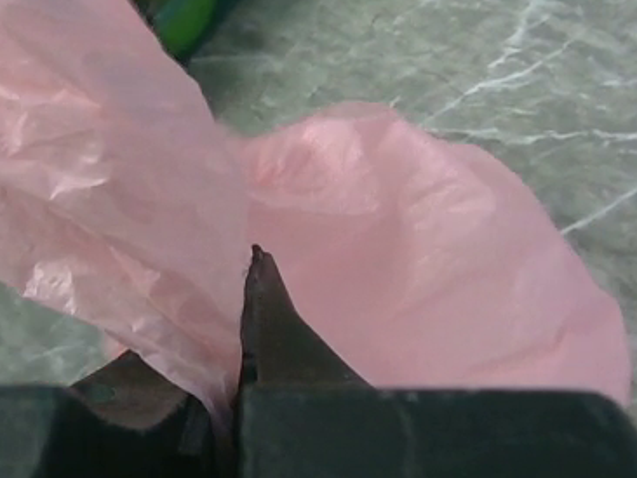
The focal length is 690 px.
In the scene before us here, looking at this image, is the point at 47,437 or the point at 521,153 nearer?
the point at 47,437

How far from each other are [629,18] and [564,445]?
0.45m

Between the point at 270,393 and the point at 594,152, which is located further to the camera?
the point at 594,152

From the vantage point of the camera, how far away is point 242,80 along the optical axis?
0.49 m

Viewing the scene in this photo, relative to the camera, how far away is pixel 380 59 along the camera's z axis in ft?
1.52

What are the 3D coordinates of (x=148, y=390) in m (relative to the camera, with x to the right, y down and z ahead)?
(-0.019, 0.017, 0.077)

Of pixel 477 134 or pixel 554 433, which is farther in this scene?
pixel 477 134

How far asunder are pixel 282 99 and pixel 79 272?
40.6 centimetres

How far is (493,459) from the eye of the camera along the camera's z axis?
3.3 cm

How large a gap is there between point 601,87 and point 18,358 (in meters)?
0.43

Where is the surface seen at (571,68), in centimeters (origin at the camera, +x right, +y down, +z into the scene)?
(15.5, -10.5, 42.2)

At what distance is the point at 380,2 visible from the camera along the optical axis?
1.563 feet

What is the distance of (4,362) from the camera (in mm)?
487

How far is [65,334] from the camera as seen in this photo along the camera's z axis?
18.78 inches

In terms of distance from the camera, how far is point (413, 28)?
1.517 ft

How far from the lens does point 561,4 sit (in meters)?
0.44

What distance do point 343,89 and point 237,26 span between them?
0.351 ft

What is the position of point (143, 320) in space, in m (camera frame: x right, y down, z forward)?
(-0.022, 0.010, 0.087)

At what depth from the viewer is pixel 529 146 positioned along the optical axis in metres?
0.42

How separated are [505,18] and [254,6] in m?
0.18
